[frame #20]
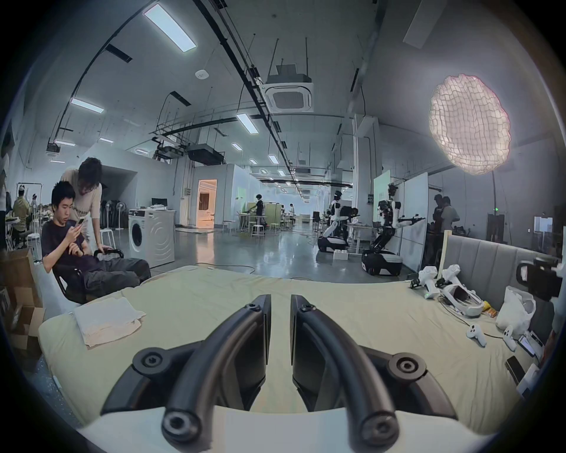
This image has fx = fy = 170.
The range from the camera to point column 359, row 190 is 551 centimetres.
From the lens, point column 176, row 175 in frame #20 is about 625 centimetres away.
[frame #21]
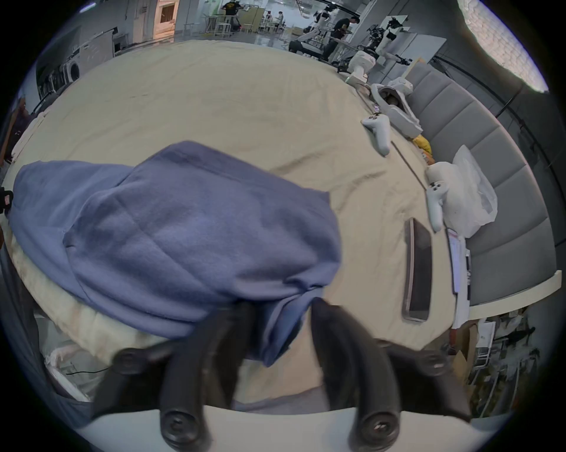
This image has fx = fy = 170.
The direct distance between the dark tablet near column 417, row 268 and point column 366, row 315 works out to 13 centimetres.
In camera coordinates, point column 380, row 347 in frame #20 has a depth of 39 centimetres.
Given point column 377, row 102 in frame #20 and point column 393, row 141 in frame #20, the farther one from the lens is point column 393, row 141 in frame #20.
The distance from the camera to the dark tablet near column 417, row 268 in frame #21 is 20 centimetres.
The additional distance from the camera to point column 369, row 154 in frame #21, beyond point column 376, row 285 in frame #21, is 10 centimetres.
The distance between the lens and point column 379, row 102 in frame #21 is 40 centimetres.
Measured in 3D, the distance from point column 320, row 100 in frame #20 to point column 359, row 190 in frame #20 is 346 centimetres.
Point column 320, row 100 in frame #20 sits 458 centimetres from the camera.
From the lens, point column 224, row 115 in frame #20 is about 504 centimetres away.
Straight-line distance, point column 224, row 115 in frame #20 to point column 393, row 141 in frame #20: 698 centimetres.
